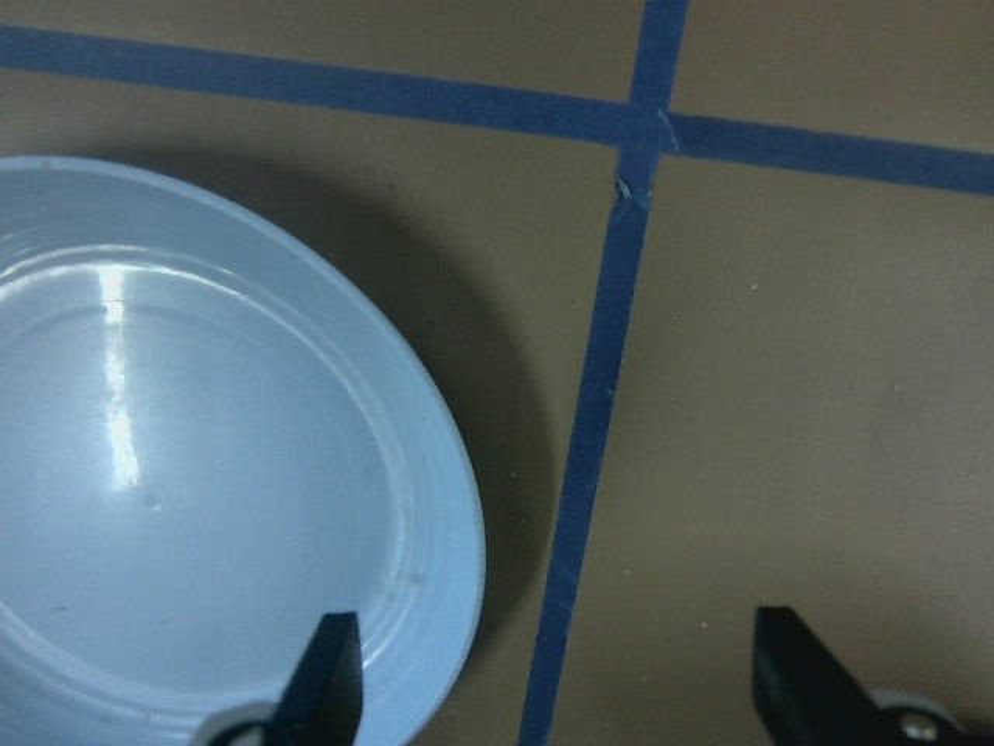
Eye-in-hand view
The left/right displacement of the light blue plate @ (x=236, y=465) relative to the tool tip is 0.088 metres to the left.
Counting only the direction the gripper points, the light blue plate is ahead of the jaw tips by 0.050 metres.
